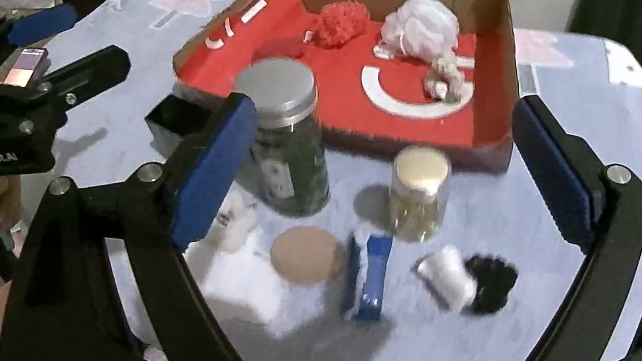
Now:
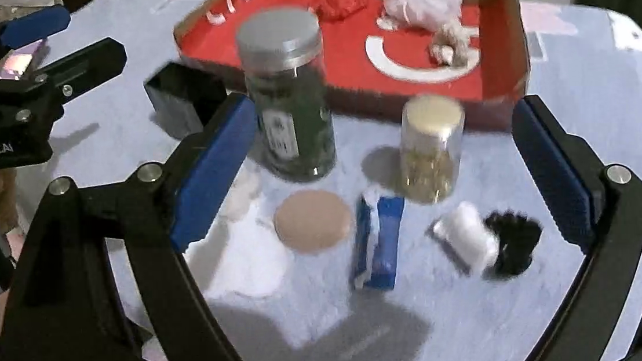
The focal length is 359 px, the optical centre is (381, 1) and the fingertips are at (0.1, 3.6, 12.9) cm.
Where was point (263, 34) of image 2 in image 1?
[261, 90]
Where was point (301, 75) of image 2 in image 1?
[297, 129]
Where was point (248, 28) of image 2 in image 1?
[244, 81]
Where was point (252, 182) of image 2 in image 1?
[249, 216]
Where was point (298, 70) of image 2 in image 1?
[294, 125]
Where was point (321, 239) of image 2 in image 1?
[314, 272]
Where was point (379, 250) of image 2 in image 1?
[367, 287]
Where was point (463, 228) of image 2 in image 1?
[445, 271]
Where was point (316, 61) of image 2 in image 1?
[312, 113]
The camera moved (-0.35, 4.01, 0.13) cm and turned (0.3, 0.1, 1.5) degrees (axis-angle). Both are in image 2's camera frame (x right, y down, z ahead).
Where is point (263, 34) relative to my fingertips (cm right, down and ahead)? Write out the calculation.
In image 1: (261, 90)
Lens distortion: too large to triangulate
Depth by eye ≈ 21.5 cm
Right of the camera ≈ -7.4 cm
Down from the camera ≈ 2.1 cm
Offset = (right, down, depth) − fingertips = (-7.4, 2.1, 21.5) − (0.1, 3.6, 12.9) = (-7.5, -1.5, 8.6) cm
Between the fingers? no
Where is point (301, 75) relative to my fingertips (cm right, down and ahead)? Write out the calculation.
In image 1: (297, 129)
Lens distortion: too large to triangulate
Depth by eye ≈ 21.3 cm
Right of the camera ≈ -4.9 cm
Down from the camera ≈ 4.5 cm
Offset = (right, down, depth) − fingertips = (-4.9, 4.5, 21.3) − (0.1, 3.6, 12.9) = (-5.0, 0.9, 8.4) cm
Between the fingers? no
